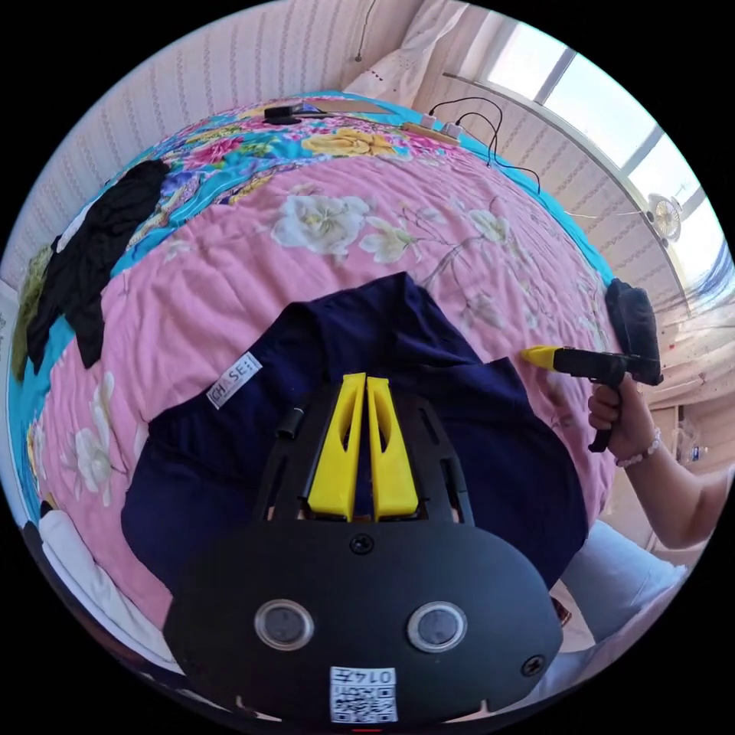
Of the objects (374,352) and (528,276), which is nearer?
(374,352)

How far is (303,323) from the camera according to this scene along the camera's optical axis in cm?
17.6

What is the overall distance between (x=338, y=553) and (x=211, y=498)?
17.3 cm

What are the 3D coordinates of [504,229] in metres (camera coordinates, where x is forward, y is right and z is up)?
(0.278, 0.233, 0.251)

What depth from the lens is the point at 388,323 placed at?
19.4cm

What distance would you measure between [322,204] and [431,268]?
0.155 metres

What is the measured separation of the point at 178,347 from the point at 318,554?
210mm

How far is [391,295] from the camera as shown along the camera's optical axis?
0.651 ft

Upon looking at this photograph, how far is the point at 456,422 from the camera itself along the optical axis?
188 mm

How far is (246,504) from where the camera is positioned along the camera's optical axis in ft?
0.481

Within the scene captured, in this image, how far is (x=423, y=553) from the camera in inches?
1.68

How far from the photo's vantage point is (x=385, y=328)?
19.3 centimetres

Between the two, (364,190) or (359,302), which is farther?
(364,190)

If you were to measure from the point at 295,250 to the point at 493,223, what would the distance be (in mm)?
323

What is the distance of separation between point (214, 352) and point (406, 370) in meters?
0.171

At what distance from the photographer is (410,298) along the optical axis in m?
0.199

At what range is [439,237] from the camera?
235mm

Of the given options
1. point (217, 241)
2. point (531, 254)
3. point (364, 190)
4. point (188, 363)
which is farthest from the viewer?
point (531, 254)

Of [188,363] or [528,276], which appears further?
[528,276]

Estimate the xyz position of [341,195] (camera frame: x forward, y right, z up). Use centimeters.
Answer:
(22.4, -3.6, 23.5)

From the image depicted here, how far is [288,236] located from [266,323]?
10.4cm

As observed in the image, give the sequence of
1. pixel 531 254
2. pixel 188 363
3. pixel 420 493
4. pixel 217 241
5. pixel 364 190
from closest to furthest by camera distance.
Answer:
1. pixel 420 493
2. pixel 188 363
3. pixel 217 241
4. pixel 364 190
5. pixel 531 254

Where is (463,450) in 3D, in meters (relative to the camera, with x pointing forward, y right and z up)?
(0.182, 0.087, -0.069)
